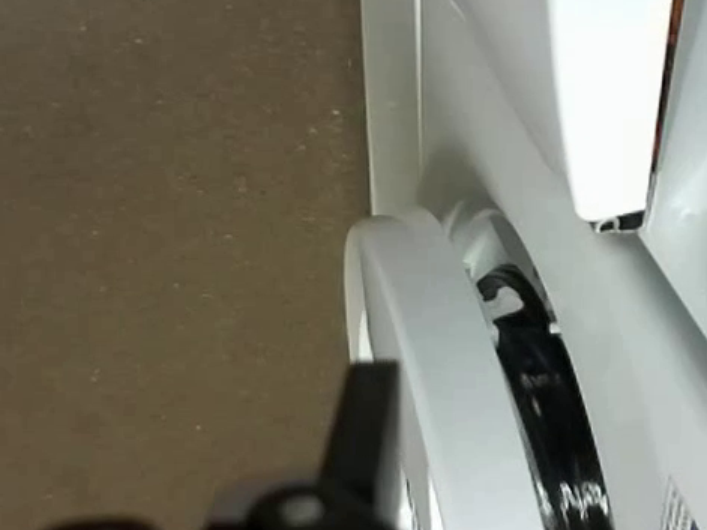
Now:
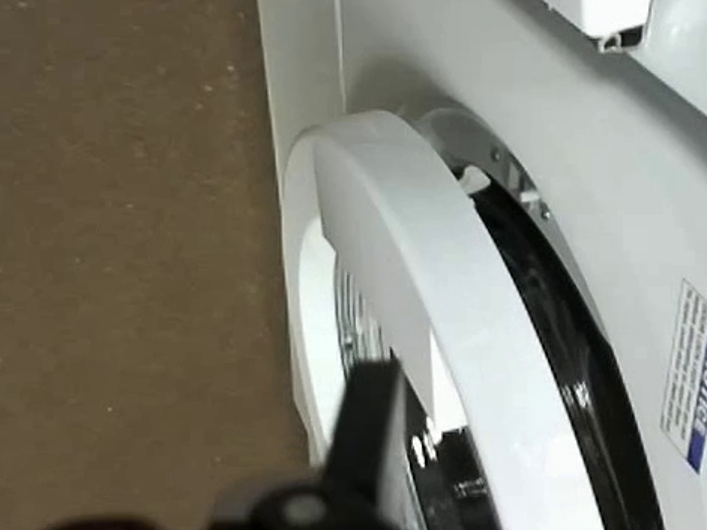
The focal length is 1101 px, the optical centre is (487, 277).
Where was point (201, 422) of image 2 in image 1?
[285, 447]
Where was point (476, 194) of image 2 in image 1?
[502, 319]
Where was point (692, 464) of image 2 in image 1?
out of view
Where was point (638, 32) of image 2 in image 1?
[639, 216]
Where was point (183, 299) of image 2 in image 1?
[275, 329]
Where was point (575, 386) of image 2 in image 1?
out of view
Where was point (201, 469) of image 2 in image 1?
hidden
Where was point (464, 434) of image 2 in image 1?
out of view
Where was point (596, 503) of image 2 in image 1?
out of view
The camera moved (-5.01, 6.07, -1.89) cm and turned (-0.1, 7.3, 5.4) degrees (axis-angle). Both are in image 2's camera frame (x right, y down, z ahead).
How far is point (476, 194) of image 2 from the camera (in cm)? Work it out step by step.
Same point in image 1: (502, 319)
Lens distortion: small
Corrected for the turn = (502, 319) rotated by (0.1, -7.3, -5.4) degrees = (365, 322)
Disparity in y = 322 − 194 = 128 px
Pixels from centre = 322 − 277 = 45 px
Depth = (focal length × move down − pixels from centre × move ahead) ÷ disparity = (1101 × 6.07 − 45 × (-1.89)) ÷ 128 = (6683.07 − (-85.05)) ÷ 128 = 6768.12 ÷ 128 = 52.9 cm
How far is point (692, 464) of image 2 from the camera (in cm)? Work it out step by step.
Same point in image 1: out of view, so can't triangulate
Depth by eye ≈ 41.3 cm
